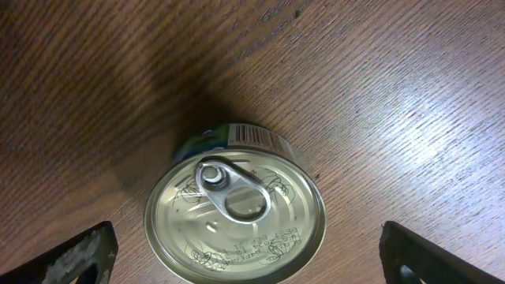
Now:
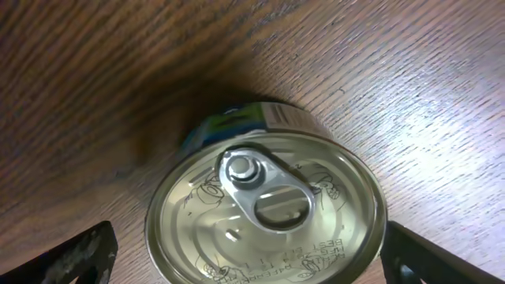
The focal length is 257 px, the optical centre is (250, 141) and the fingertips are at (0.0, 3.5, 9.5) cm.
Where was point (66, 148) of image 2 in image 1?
[83, 165]
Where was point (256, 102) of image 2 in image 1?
[226, 124]
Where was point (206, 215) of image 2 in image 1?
[190, 211]
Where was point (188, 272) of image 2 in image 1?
[180, 257]
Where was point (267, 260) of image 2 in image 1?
[240, 246]
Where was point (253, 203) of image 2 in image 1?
[223, 201]
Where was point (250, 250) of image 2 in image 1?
[226, 238]
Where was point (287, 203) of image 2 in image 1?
[249, 199]
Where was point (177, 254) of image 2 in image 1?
[171, 243]
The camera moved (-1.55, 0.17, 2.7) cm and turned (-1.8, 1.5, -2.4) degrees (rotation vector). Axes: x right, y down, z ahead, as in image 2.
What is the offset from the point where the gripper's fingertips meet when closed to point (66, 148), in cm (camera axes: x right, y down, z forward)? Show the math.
Match in image 1: (83, 165)
Lens distortion: small
Corrected for the turn = (83, 165) rotated by (1.8, -1.5, 2.4) degrees = (73, 150)
Disparity in x = 73 - 66 = 7 px, too small to triangulate
Depth ≈ 10.3 cm
Right of the camera = (x - centre x) × depth / focal length = (66 - 250) × 10.3 / 257 = -7.4 cm
Down from the camera = (y - centre y) × depth / focal length = (148 - 141) × 10.3 / 257 = 0.3 cm
Offset = (right, down, depth) - fingertips = (-7.4, 0.3, 10.3) - (0.0, 3.5, 9.5) = (-7.4, -3.2, 0.8) cm
If I closed now, would that point be between the fingertips? no
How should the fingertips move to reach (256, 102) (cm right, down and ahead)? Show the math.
Match in image 1: (226, 124)
Lens distortion: small
Corrected for the turn = (226, 124) rotated by (1.8, -1.5, 2.4) degrees = (220, 115)
Disparity in x = 220 - 256 = -36 px
Pixels from centre = 220 - 250 = -30 px
Depth = (focal length × move right - pixels from centre × move ahead) / disparity = (257 × (-1.55) - (-30) × 2.7) / (-36) = (-398.35 - (-81)) / (-36) = -317.35 / (-36) = 8.8 cm
Right of the camera = (x - centre x) × depth / focal length = (256 - 250) × 8.8 / 257 = 0.2 cm
Down from the camera = (y - centre y) × depth / focal length = (102 - 141) × 8.8 / 257 = -1.3 cm
Offset = (right, down, depth) - fingertips = (0.2, -1.3, 8.8) - (0.0, 3.5, 9.5) = (0.2, -4.8, -0.7) cm
If I closed now, would that point be between the fingertips? no
